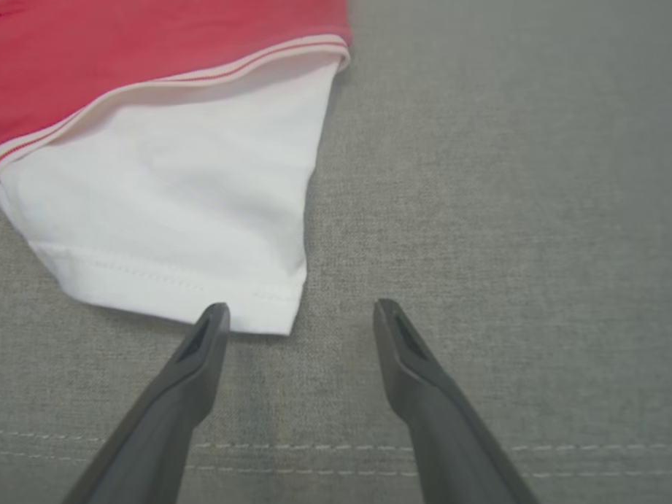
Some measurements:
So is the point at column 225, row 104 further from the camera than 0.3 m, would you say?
No
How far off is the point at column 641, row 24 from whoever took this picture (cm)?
17.8 cm
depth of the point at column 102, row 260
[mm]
113 mm
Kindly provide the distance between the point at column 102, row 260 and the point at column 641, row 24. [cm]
25.0 cm
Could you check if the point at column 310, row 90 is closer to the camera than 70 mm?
No
